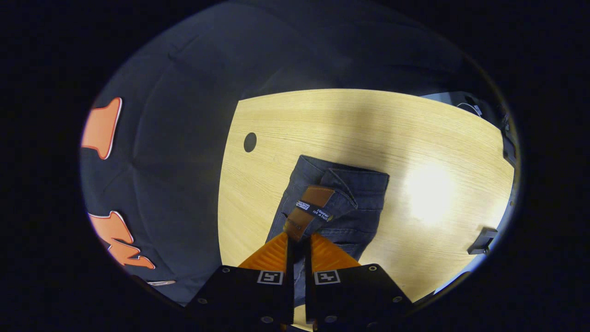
the jeans at (341, 203)/point (263, 101) farther from lens: point (263, 101)
Euclidean distance the black strap at (312, 210) to the jeans at (341, 203): 26 millimetres
the black strap at (312, 210) distance to camera: 122 millimetres
depth reading for point (346, 137): 220 millimetres
point-to-point distance point (193, 194)–point (180, 128): 227 millimetres
distance from camera to point (180, 128): 283 millimetres
point (382, 174) z distance from camera: 182 millimetres
point (315, 219)/point (193, 194) farther from lens: point (193, 194)
